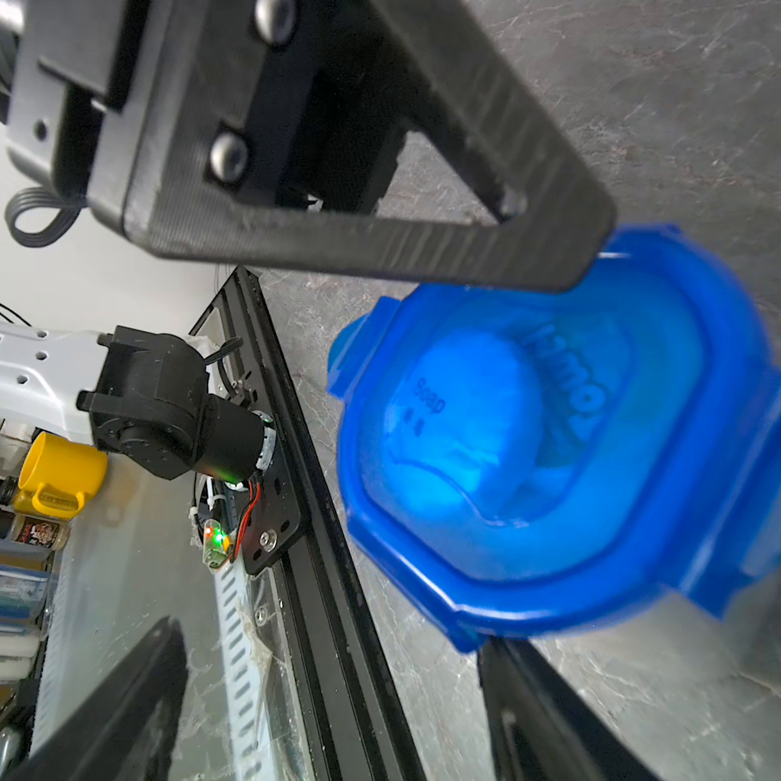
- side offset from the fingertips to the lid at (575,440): Right: 4 centimeters
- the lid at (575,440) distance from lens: 8 centimeters
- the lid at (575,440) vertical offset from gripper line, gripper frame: Up: 4 centimeters
